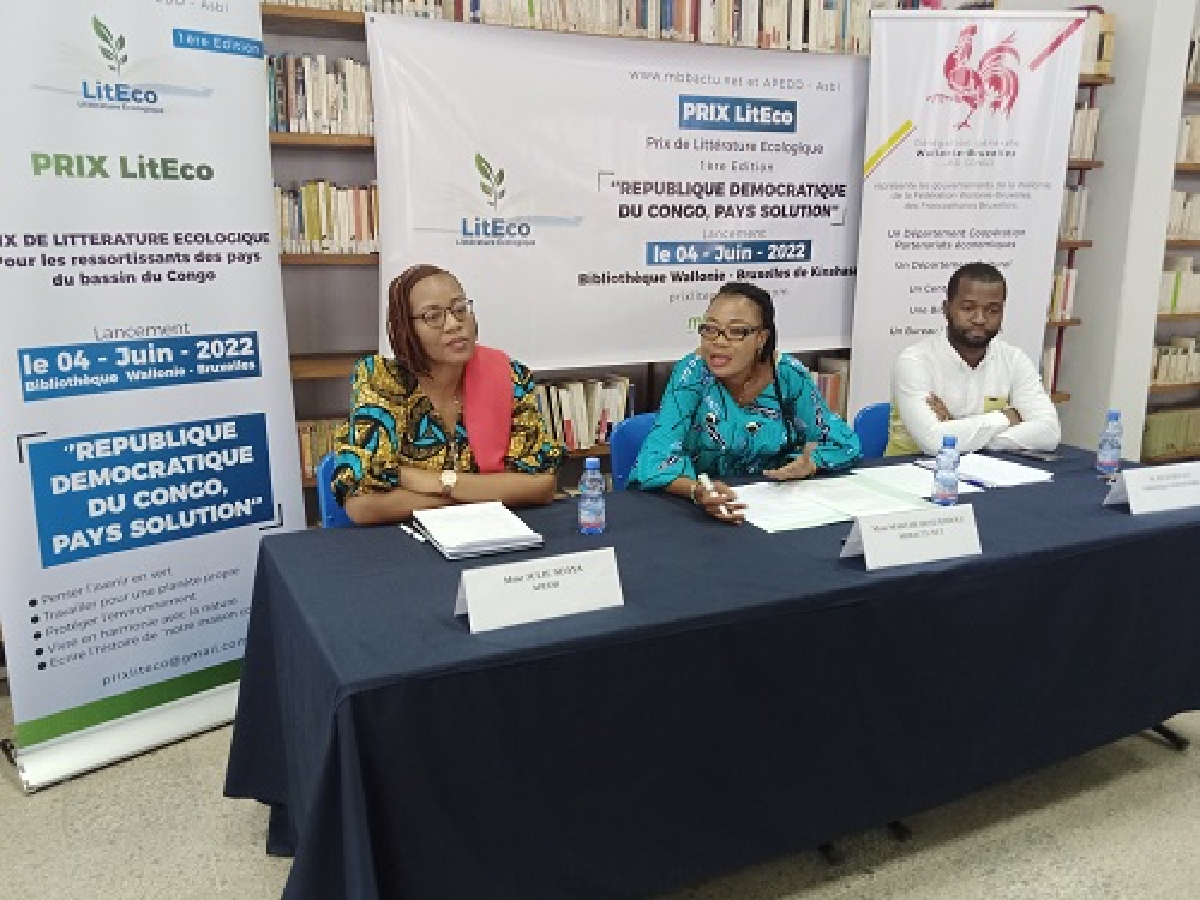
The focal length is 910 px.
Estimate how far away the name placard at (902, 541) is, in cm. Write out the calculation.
Edges: (840, 551), (978, 530)
Real span ≈ 28.5 cm
Span in the image = √((978 - 840)² + (551 - 530)²) = 140 px
Distance from the camera = focal length × real span / span in the image = 910 × 28.5 / 140 = 185.2 cm
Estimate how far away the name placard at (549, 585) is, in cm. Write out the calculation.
Edges: (455, 604), (620, 577)
Real span ≈ 29.0 cm
Span in the image = √((620 - 455)² + (604 - 577)²) = 167 px
Distance from the camera = focal length × real span / span in the image = 910 × 29.0 / 167 = 158.0 cm
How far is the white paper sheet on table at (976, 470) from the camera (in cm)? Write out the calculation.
Edges: (916, 461), (1053, 476)
Real span ≈ 38.2 cm
Span in the image = √((1053 - 916)² + (476 - 461)²) = 138 px
Distance from the camera = focal length × real span / span in the image = 910 × 38.2 / 138 = 251.9 cm
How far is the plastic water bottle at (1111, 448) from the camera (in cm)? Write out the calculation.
Edges: (1112, 409), (1107, 477)
Real span ≈ 18.9 cm
Span in the image = √((1112 - 1107)² + (477 - 409)²) = 68 px
Distance from the camera = focal length × real span / span in the image = 910 × 18.9 / 68 = 252.9 cm
